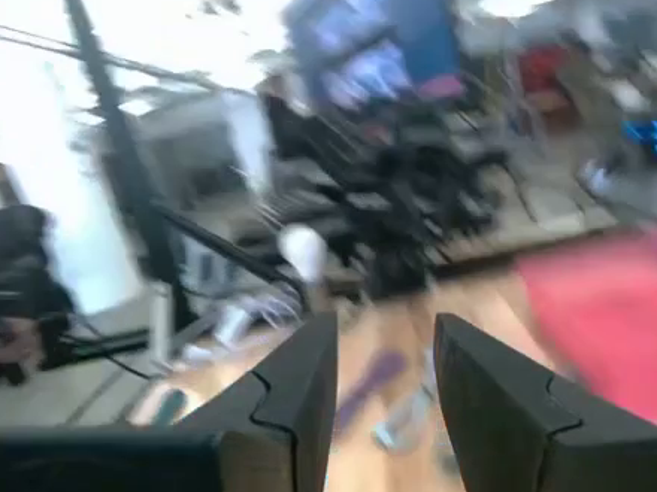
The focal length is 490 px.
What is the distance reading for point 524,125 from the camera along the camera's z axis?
4.303m

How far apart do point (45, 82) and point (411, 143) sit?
3.787 metres

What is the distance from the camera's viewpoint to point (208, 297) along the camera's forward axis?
0.862 m

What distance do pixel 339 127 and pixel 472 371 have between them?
743 mm

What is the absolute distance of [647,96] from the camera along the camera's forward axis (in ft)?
13.323

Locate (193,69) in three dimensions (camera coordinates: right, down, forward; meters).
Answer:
(-1.172, -1.538, 4.271)

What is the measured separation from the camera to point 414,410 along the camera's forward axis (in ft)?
1.537

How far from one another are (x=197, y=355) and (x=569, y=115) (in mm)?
4425

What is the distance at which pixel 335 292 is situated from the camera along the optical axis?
804 mm

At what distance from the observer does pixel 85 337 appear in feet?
2.857

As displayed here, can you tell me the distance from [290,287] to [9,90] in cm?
364.9

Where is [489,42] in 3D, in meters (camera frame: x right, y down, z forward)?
(1.391, -1.764, 4.174)

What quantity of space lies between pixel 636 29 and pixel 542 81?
86.1 cm

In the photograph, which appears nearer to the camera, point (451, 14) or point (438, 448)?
point (438, 448)

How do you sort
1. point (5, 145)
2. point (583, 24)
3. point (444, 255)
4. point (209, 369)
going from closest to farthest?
point (209, 369) → point (444, 255) → point (5, 145) → point (583, 24)

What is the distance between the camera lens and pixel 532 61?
4.197 meters

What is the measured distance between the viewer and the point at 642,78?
4.063 m

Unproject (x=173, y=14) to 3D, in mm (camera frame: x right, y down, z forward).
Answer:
(-1326, -1997, 4224)

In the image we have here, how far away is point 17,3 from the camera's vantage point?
10.587 feet

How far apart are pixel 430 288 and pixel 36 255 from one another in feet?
2.105

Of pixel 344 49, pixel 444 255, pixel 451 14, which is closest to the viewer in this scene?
pixel 444 255

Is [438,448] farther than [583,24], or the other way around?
[583,24]

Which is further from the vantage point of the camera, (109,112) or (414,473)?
(109,112)
